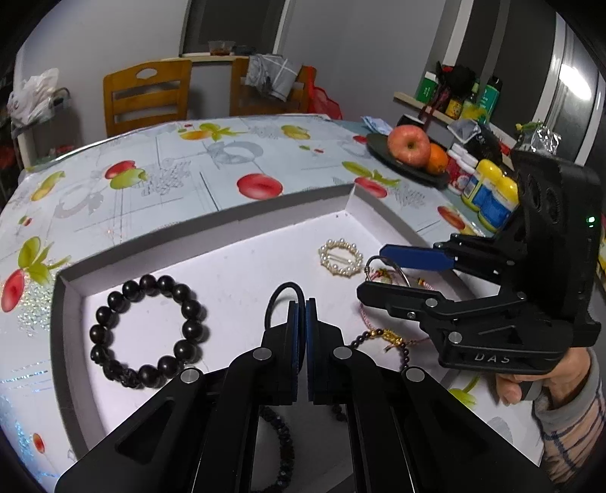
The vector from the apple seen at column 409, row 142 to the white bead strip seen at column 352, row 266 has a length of 298 mm.
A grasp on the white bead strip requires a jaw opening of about 42 mm.
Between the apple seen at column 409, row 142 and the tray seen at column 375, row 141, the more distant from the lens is the tray.
